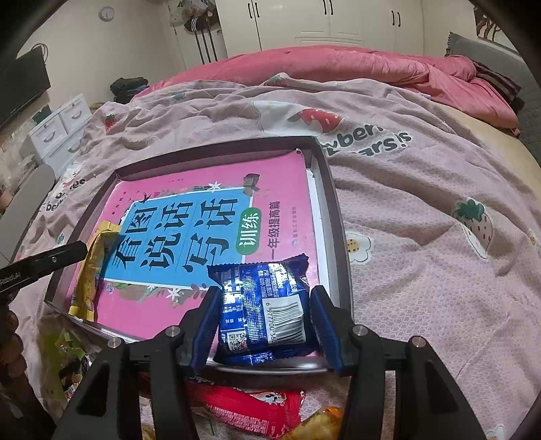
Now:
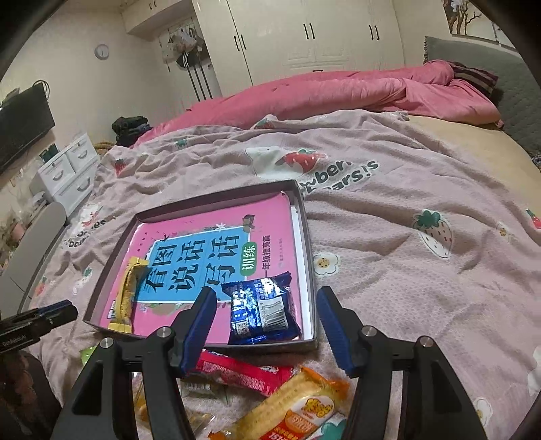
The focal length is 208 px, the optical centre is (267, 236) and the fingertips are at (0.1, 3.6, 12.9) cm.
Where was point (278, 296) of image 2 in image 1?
[294, 294]
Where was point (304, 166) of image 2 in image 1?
[324, 124]
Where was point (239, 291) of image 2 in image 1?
[234, 281]
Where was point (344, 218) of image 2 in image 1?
[375, 190]
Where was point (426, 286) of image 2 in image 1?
[471, 292]
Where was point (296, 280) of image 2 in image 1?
[314, 268]
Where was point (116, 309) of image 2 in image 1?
[77, 288]
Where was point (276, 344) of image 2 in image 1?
[290, 371]
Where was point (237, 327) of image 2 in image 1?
[228, 339]
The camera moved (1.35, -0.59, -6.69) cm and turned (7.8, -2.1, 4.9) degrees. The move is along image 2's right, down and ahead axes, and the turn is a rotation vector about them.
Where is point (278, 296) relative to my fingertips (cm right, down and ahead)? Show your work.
Same point in image 1: (294, 294)
Lens distortion: small
Without the rotation = (294, 294) rotated by (-7.8, 2.1, -4.9) degrees = (310, 323)
Shift in x = 310 - 278 = 32 px
Pixels from centre = 310 - 267 = 43 px
Depth = (focal length · move right - pixels from centre · move ahead) / shift = (208 · 1.35 - 43 · (-6.69)) / 32 = (280.8 - (-287.67)) / 32 = 568.47 / 32 = 17.8 cm
Right of the camera = (x - centre x) · depth / focal length = (278 - 267) · 17.8 / 208 = 0.9 cm
Down from the camera = (y - centre y) · depth / focal length = (296 - 236) · 17.8 / 208 = 5.1 cm
From the fingertips = (right, down, depth) - fingertips = (0.9, 5.1, 17.8) - (0.1, 3.6, 12.9) = (0.8, 1.5, 4.9) cm
Between the fingers? no
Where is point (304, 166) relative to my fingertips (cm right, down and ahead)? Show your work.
Same point in image 1: (324, 124)
Lens distortion: too large to triangulate
Estimated depth ≈ 32.7 cm
Right of the camera ≈ 6.0 cm
Down from the camera ≈ -11.7 cm
From the fingertips = (right, down, depth) - fingertips = (6.0, -11.7, 32.7) - (0.1, 3.6, 12.9) = (5.9, -15.3, 19.8) cm
Between the fingers? no
